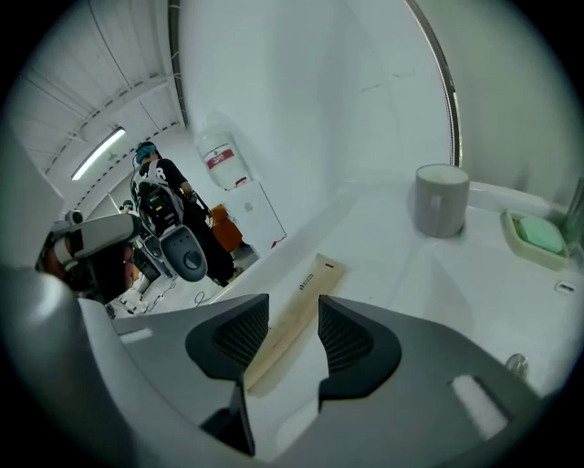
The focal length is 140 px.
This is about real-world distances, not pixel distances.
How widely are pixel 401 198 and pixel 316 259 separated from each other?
0.223 m

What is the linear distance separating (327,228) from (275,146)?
468mm

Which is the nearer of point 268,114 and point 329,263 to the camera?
point 329,263

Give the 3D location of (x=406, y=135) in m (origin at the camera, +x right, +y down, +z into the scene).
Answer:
(0.216, -0.179, 0.187)

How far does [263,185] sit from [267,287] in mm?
841

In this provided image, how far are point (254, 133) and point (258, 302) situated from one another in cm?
77.5

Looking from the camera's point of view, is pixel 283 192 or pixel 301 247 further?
pixel 283 192

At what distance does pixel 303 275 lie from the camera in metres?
0.213

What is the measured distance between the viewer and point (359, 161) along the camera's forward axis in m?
0.308

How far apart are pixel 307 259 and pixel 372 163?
269 millimetres

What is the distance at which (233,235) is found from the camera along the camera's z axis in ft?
5.490

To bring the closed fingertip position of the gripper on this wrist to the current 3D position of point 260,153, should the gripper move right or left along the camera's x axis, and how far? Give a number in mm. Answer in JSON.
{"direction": "left", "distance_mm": 169}

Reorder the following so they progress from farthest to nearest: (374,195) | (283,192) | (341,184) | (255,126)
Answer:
(283,192) > (255,126) > (341,184) > (374,195)

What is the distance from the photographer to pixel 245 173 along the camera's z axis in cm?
94.5

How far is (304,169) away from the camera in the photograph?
501mm

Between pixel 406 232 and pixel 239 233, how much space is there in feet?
5.733

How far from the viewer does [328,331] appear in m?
0.079

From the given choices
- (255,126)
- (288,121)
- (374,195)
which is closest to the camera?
(374,195)

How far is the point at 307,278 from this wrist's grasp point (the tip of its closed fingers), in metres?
0.106

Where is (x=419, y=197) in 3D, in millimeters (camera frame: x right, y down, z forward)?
(188, -48, 160)

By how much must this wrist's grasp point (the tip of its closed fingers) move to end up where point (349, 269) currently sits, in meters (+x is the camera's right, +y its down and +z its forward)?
(0.096, 0.008, 0.094)

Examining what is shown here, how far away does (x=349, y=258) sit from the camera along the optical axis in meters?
0.217

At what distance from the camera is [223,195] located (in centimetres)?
93.6

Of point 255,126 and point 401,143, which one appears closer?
point 401,143

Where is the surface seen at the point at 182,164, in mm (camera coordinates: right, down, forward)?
(-2764, -1635, 2739)

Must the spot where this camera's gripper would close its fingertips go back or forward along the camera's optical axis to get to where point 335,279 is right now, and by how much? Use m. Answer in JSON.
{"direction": "forward", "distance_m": 0.081}

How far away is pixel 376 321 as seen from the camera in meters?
0.054
